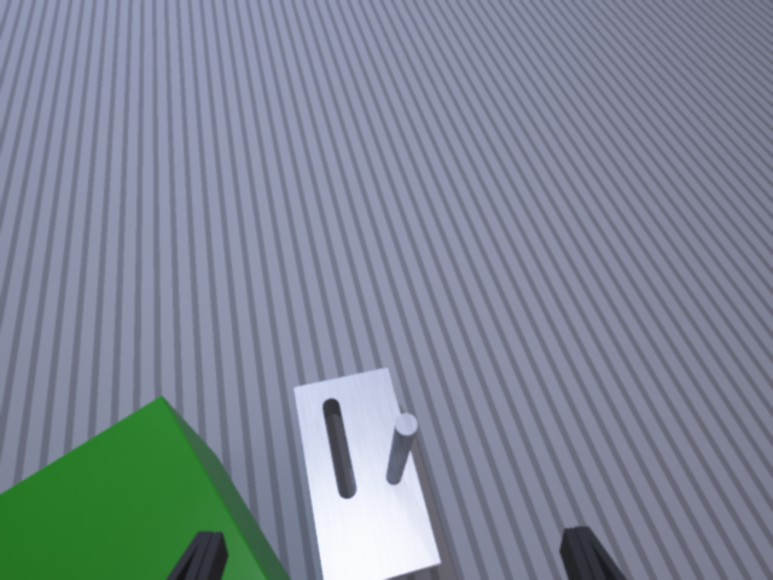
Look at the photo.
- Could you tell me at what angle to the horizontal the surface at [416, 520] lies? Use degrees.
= 0
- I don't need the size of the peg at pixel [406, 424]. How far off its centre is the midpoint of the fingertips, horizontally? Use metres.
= 0.034
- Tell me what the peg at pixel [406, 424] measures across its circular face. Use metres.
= 0.007
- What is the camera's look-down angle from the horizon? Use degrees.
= 57
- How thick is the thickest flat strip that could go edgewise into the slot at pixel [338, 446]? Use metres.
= 0.008
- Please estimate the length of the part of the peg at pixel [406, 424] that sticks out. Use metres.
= 0.068
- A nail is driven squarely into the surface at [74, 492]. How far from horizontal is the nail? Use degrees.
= 90
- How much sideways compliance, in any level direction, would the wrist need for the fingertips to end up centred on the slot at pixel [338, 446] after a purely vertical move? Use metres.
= 0.049
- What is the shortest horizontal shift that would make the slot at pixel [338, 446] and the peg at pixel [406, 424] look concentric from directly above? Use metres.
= 0.026
